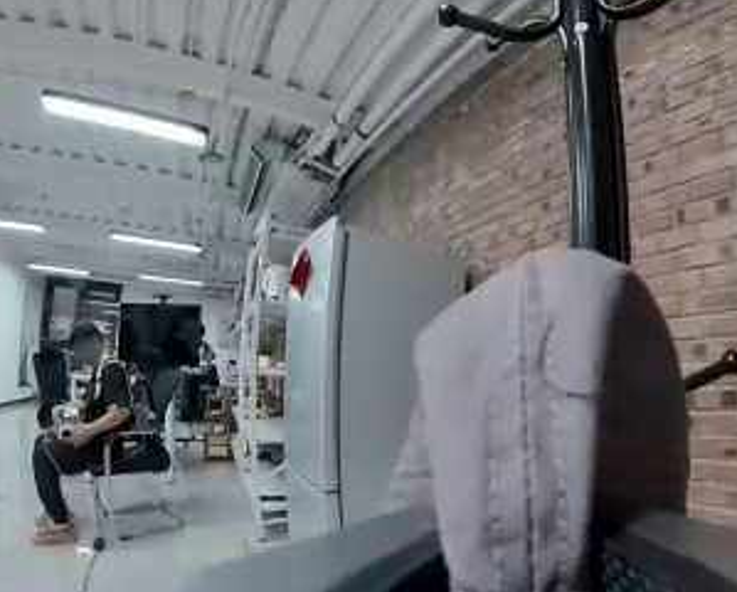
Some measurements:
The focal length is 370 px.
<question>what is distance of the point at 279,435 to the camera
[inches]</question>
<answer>roughly 99.1 inches</answer>
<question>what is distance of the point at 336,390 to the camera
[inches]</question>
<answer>roughly 45.9 inches</answer>
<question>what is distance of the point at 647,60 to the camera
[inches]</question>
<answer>roughly 33.1 inches</answer>
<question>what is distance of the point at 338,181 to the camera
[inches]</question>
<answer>roughly 132.5 inches</answer>
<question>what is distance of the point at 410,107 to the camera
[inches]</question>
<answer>roughly 90.0 inches</answer>
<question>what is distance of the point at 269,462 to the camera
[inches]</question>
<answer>roughly 110.3 inches</answer>
